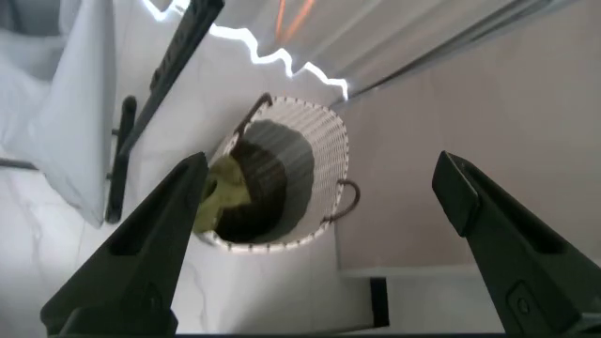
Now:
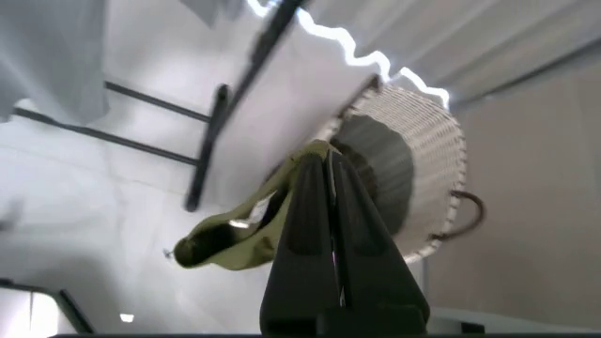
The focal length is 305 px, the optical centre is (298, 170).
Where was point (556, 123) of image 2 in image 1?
[422, 111]
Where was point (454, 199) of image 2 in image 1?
[339, 186]
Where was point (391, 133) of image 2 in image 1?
[292, 132]
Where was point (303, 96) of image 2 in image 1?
[213, 98]
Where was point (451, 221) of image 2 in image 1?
[336, 205]
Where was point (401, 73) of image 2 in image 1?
[305, 67]
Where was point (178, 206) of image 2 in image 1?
[100, 220]
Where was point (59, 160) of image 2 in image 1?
out of view
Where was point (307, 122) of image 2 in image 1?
[219, 123]
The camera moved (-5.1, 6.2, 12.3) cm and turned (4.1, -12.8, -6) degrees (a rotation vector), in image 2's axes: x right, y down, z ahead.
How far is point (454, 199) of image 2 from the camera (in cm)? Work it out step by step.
Same point in image 1: (339, 186)
Lens distortion: small
Without the rotation = (339, 186) rotated by (-4.1, 12.8, 6) degrees = (409, 218)
Shift in x = 409 − 454 = -45 px
Pixels from centre = 409 − 298 = 111 px
Depth = (focal length × move right − pixels from centre × move ahead) / shift = (305 × (-5.1) − 111 × 12.3) / (-45) = (-1555.5 − 1365.3) / (-45) = -2920.8 / (-45) = 64.9 cm
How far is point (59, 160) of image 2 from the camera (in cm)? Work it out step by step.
Same point in image 1: out of view, so can't triangulate
Depth ≈ 74.7 cm
